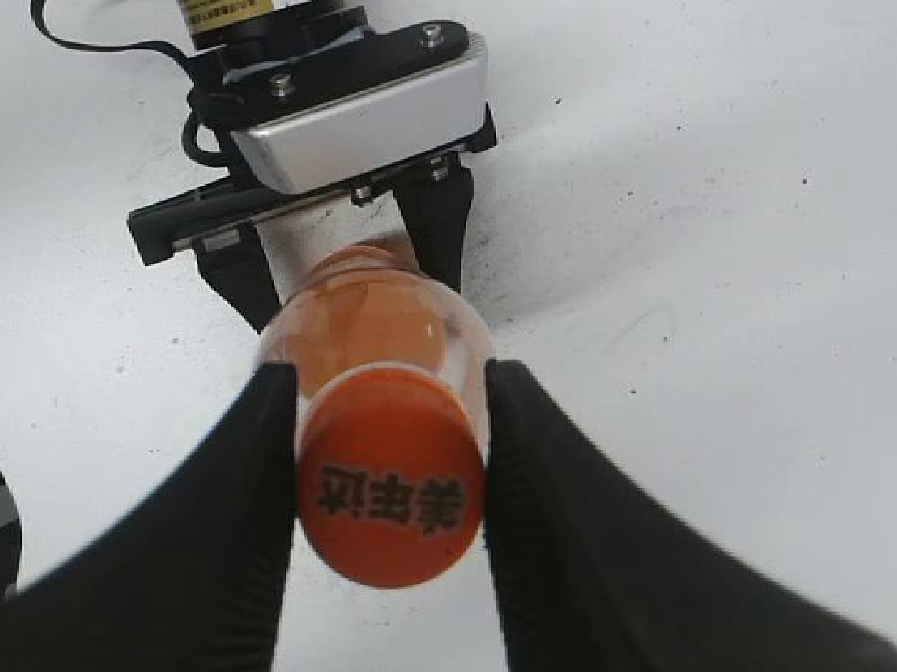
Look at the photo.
the orange cap at pixel x=391, y=493 separation from fingertips: 2 cm
